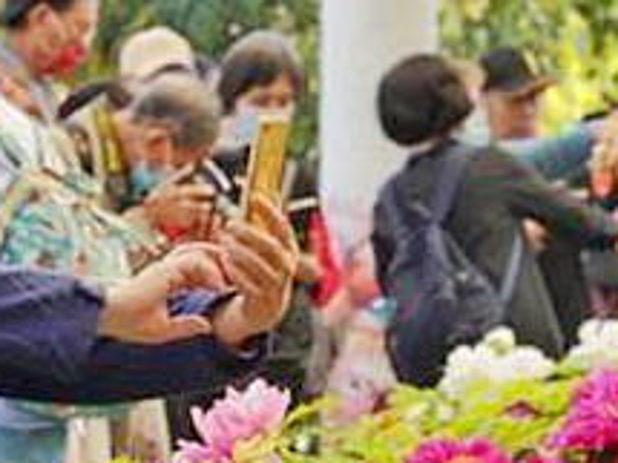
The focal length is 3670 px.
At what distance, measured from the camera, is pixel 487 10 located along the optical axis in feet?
76.4

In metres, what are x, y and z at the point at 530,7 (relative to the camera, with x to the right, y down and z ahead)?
(1.41, -1.43, 23.38)

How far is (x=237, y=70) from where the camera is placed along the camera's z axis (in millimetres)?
9130

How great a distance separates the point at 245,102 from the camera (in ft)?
29.7

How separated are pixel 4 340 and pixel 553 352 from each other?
5.55m

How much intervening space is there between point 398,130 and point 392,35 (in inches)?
143

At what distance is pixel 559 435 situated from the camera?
4125 mm

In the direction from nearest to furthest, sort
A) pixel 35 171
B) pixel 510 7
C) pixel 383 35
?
pixel 35 171 → pixel 383 35 → pixel 510 7

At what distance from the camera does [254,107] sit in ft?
29.5

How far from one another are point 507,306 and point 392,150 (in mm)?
3380

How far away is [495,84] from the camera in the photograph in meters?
10.6

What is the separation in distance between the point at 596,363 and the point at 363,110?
7088 mm

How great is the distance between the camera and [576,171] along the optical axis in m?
10.3

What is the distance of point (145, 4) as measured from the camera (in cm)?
2349

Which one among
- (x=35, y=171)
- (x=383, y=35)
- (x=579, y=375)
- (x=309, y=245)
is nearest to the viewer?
(x=579, y=375)

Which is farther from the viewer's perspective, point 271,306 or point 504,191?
point 504,191

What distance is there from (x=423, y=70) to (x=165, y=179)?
5.12ft

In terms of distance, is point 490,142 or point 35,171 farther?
point 490,142

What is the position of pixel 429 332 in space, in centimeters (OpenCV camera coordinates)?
(30, 25, 907)

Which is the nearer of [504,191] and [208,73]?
[504,191]

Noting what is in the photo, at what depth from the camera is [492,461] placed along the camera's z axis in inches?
147

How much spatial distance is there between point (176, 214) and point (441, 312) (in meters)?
1.92

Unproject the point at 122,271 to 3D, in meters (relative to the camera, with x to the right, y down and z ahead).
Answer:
(-0.34, 0.07, 6.66)
